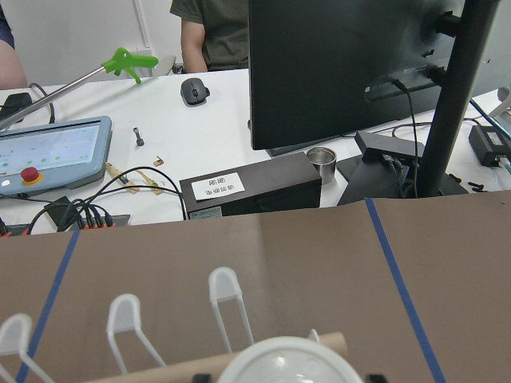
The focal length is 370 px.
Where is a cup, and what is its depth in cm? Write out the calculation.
Position in the image: (322, 157)
Edges: (317, 147), (333, 177)
Size in the image = √((333 − 317)² + (177 − 147)²) = 34 px
Actual size ≈ 6.5 cm
Depth = focal length × actual size ÷ size in the image = 370 × 6.5 ÷ 34 = 70.7 cm
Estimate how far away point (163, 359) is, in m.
0.367
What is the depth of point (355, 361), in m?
0.356
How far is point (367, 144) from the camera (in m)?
0.667
